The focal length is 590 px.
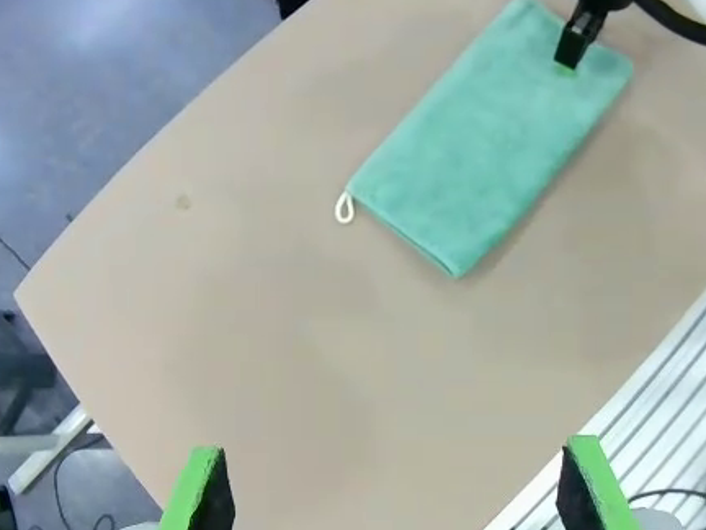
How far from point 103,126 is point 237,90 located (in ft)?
4.25

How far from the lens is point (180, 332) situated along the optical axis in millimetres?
656

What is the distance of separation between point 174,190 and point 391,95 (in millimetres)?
284

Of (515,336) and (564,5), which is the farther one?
(564,5)

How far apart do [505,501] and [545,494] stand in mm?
155

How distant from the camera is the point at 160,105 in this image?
178.1cm

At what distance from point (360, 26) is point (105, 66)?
1.49 meters

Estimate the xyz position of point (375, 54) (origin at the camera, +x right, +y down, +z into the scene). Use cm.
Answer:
(2.4, -25.8, 70.0)

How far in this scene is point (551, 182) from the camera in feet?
2.08

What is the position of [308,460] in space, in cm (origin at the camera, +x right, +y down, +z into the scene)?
(-4.9, 20.5, 60.3)

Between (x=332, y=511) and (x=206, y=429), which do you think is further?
(x=206, y=429)

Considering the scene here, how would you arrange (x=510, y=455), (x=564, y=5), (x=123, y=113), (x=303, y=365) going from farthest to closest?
(x=123, y=113) → (x=564, y=5) → (x=303, y=365) → (x=510, y=455)

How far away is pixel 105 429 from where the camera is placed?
643mm

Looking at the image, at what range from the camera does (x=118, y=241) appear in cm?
69.6

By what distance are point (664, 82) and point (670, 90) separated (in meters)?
0.01

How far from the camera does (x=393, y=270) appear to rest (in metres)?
0.64

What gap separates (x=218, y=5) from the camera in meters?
1.84

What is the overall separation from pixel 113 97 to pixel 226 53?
41.0cm

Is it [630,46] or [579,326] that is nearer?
[579,326]

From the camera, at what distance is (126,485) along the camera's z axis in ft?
5.00

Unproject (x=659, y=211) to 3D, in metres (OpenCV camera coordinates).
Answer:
(0.343, -0.063, 0.604)

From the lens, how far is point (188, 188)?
69.6 cm

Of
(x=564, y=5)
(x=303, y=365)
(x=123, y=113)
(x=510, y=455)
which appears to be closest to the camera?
(x=510, y=455)
